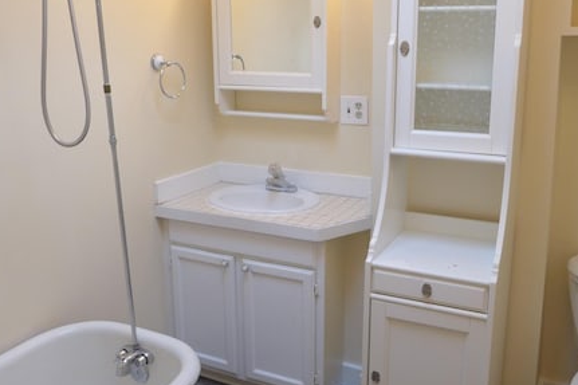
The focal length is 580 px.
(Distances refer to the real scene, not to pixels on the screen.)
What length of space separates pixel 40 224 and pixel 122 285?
1.66 ft

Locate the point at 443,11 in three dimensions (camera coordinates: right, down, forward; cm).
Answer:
(53, -62, 197)

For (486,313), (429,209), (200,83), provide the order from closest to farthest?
(486,313) → (429,209) → (200,83)

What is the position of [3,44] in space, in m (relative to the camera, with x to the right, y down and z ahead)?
(-0.91, -0.47, 1.87)

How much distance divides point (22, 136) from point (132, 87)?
1.83 ft

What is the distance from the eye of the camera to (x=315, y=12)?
243 centimetres

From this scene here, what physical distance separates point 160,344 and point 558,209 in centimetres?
162

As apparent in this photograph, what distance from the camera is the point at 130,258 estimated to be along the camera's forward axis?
98.2 inches

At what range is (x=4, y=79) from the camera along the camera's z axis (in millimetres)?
1878

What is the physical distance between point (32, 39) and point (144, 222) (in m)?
0.90

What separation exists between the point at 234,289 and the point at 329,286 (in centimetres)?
42

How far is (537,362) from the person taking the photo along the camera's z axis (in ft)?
7.44

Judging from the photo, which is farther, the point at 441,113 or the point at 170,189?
the point at 170,189

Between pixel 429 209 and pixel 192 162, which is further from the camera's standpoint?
pixel 192 162

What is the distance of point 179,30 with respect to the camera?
2.62 m

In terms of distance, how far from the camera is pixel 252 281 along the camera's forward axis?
8.23ft

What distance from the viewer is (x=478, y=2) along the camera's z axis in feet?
6.30

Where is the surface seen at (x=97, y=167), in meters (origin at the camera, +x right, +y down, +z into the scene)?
(-0.74, -0.10, 2.27)

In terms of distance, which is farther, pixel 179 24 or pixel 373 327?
pixel 179 24

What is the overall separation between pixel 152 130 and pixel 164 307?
82cm

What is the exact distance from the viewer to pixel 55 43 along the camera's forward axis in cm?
205

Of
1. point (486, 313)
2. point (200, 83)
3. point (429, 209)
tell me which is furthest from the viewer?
point (200, 83)

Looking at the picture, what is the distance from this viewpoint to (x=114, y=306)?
244 cm
